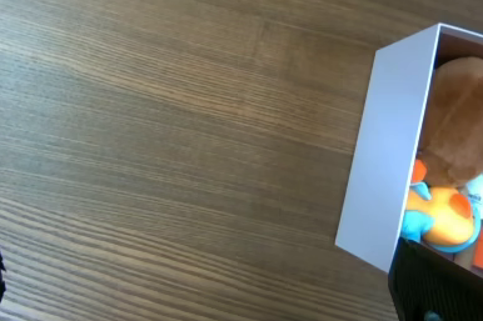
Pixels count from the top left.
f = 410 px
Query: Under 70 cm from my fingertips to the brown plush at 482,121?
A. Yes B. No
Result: A
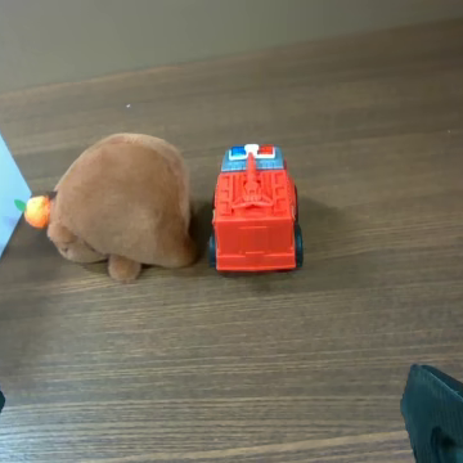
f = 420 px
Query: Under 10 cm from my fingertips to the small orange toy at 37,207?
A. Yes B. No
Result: B
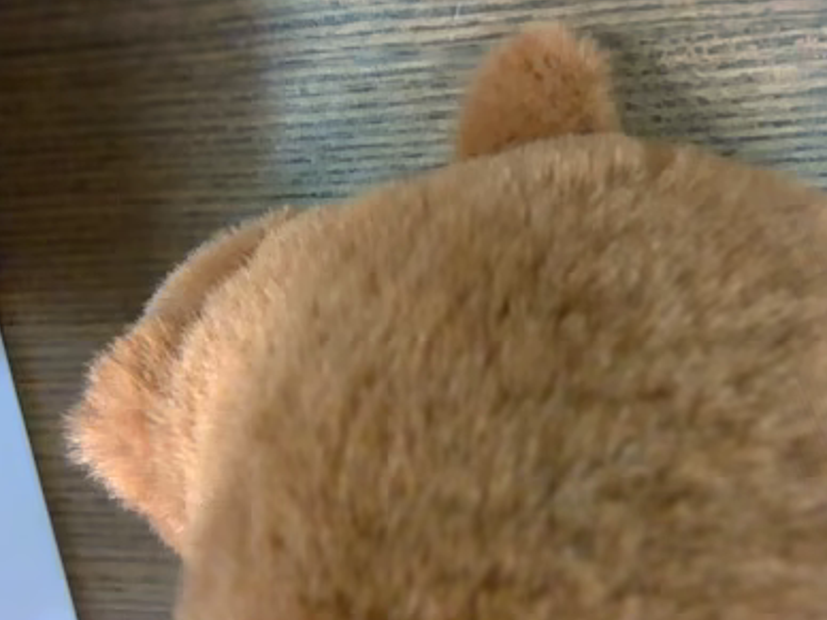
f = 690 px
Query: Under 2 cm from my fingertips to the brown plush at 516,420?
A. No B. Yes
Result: A
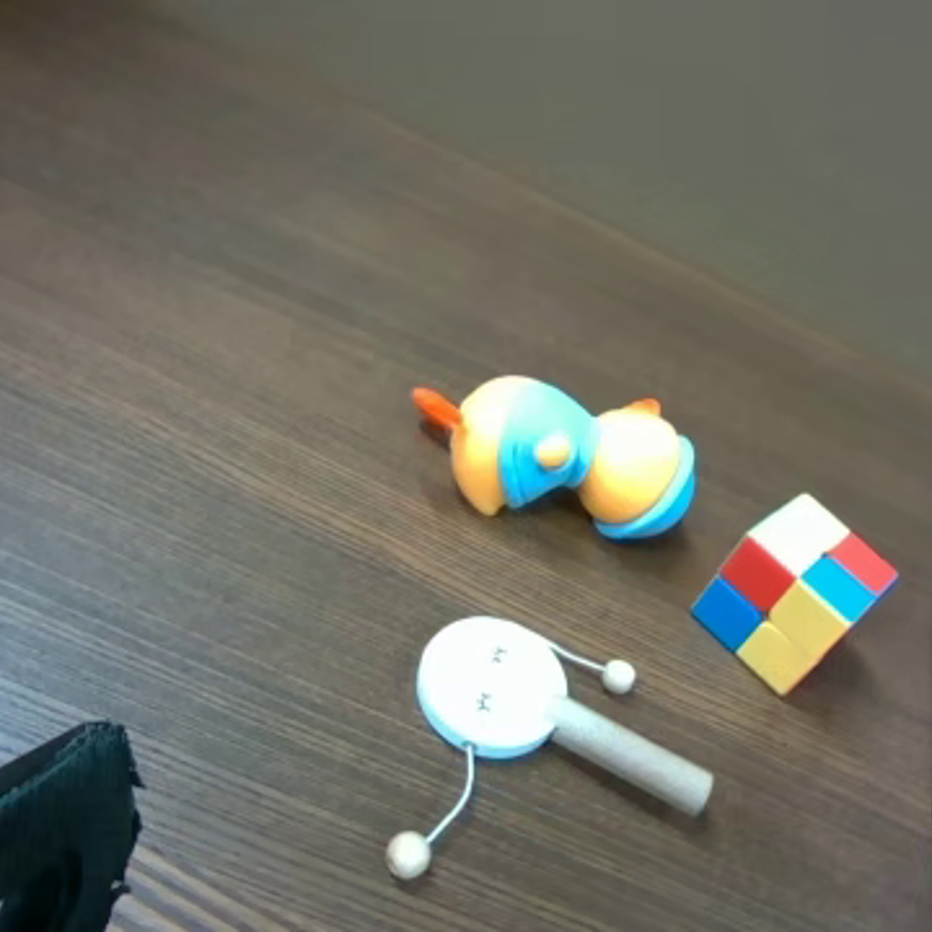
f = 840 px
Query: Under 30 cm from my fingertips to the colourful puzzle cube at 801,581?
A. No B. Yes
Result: B
